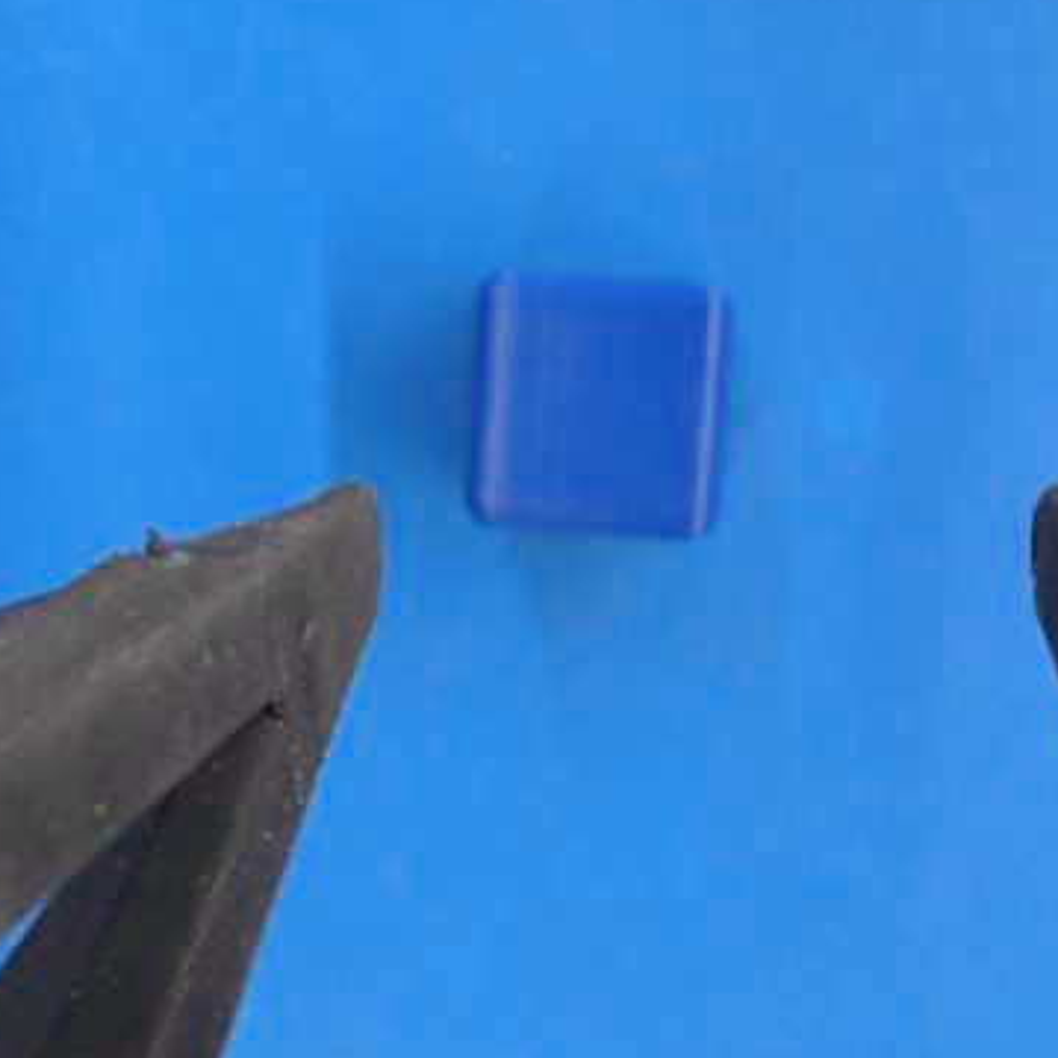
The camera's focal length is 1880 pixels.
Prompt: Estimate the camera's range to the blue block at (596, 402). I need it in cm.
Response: around 29.8 centimetres

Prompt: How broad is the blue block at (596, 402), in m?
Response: around 0.040 metres

